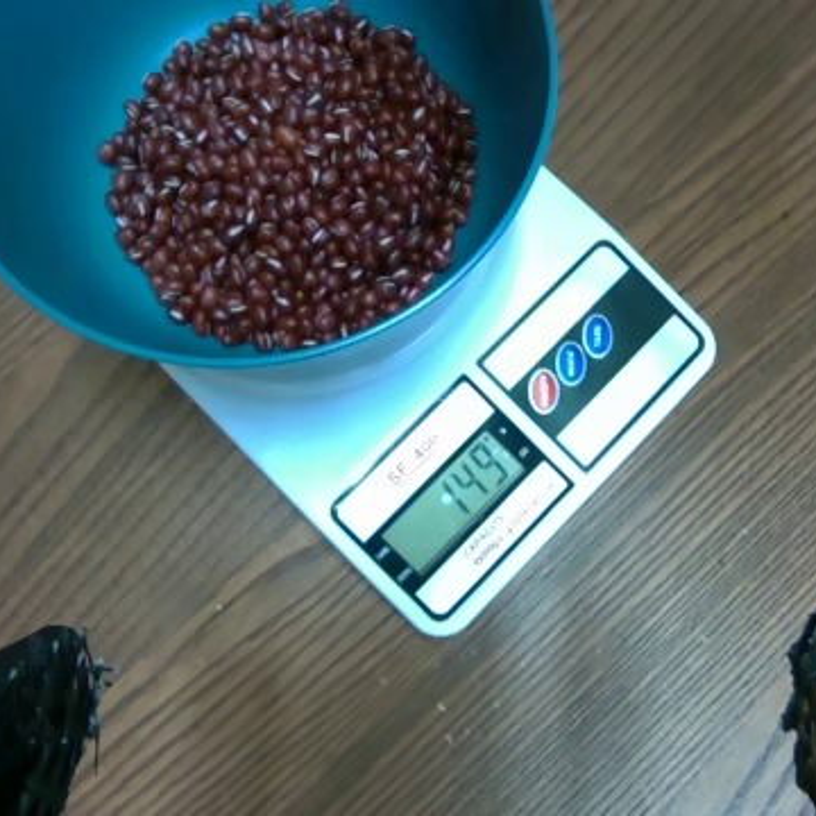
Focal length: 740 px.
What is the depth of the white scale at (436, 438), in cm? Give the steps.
Actual span ≈ 15.1 cm
Edges: (301, 511), (596, 216)
Span in pixels = √((596 − 301)² + (511 − 216)²) = 417 px
Depth = focal length × actual span ÷ span in pixels = 740 × 15.1 ÷ 417 = 26.8 cm
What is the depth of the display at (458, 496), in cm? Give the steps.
Actual span ≈ 5.1 cm
Edges: (401, 554), (505, 450)
Span in pixels = √((505 − 401)² + (554 − 450)²) = 147 px
Depth = focal length × actual span ÷ span in pixels = 740 × 5.1 ÷ 147 = 25.7 cm
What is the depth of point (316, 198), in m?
0.234
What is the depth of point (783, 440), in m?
0.281
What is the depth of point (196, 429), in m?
0.279
